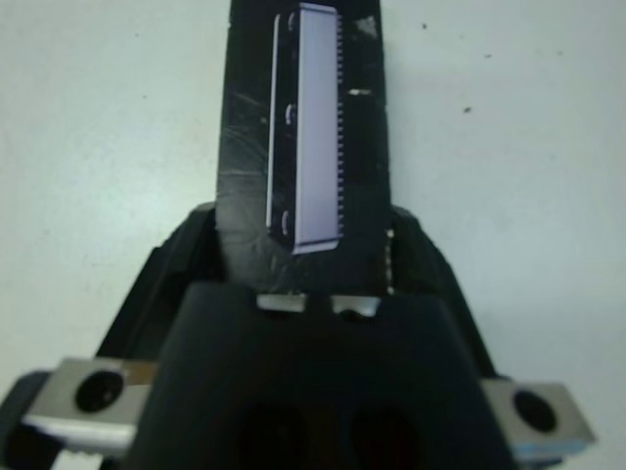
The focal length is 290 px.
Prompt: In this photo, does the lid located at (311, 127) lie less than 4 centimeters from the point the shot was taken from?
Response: no

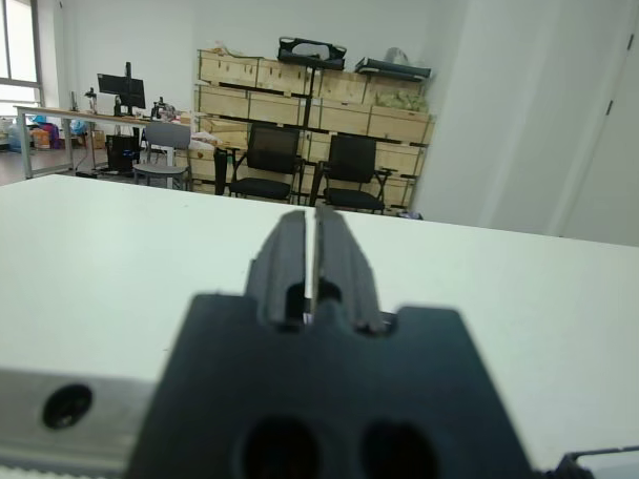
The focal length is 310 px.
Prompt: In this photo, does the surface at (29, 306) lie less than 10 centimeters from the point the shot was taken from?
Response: no

